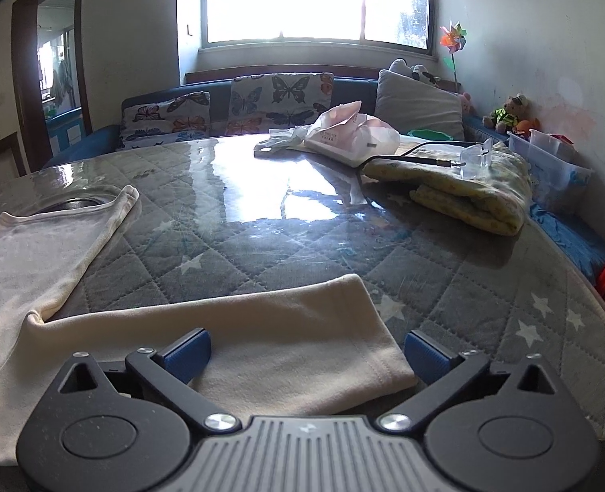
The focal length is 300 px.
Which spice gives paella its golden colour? Saffron
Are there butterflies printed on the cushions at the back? Yes, there are.
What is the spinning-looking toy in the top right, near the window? It is a colourful toy pinwheel on a stick.
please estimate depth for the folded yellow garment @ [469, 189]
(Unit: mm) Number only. 252
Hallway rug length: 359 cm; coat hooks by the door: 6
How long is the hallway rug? 359 cm
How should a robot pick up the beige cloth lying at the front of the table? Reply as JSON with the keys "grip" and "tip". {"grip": "pinch a raised fold or free edge of the cloth", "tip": "lift slowly so it doesn't drag other things along"}
